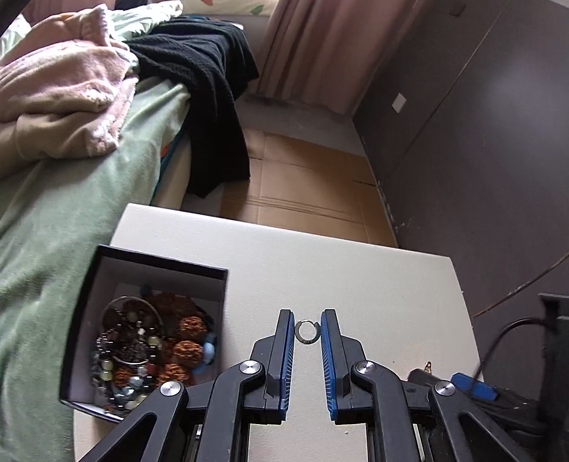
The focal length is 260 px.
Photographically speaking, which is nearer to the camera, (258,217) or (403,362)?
(403,362)

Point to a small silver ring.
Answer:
[307, 332]

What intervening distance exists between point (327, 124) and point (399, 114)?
1.568ft

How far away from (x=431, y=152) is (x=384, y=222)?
0.356m

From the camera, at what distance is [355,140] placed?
1.405m

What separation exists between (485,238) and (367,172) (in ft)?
2.463

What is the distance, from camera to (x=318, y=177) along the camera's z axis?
108.8cm

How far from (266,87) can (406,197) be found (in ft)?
3.183

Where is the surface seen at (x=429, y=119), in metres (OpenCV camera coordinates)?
(0.568, -0.462, 0.855)

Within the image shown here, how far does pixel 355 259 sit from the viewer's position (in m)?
0.286

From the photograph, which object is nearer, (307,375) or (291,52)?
(307,375)

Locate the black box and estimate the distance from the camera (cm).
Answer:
(93, 294), 14.5 cm

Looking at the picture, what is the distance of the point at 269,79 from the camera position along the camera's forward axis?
1.272 metres

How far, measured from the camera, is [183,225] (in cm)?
25.2

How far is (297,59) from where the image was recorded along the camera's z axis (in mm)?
1180

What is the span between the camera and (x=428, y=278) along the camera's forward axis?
298 millimetres

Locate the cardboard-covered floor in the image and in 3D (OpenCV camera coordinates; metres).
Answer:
(303, 176), at (0.078, -0.230, 1.071)

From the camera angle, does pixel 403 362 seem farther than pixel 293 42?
No

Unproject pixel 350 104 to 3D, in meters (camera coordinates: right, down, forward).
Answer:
(0.391, -0.786, 1.428)

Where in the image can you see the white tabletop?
[345, 278]

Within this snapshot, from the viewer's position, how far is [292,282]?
24.7 cm
